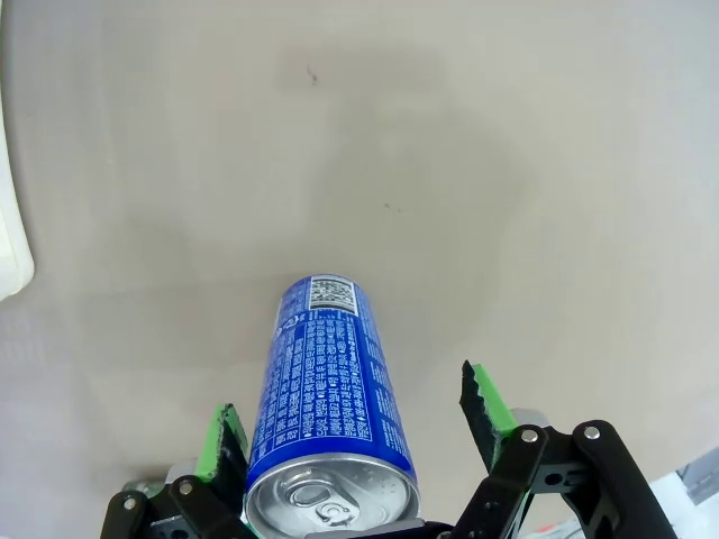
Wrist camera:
pixel (688, 380) camera depth: 30.3 centimetres
camera depth of pixel (538, 75): 19.1 centimetres
pixel (239, 405) depth: 25.4 centimetres
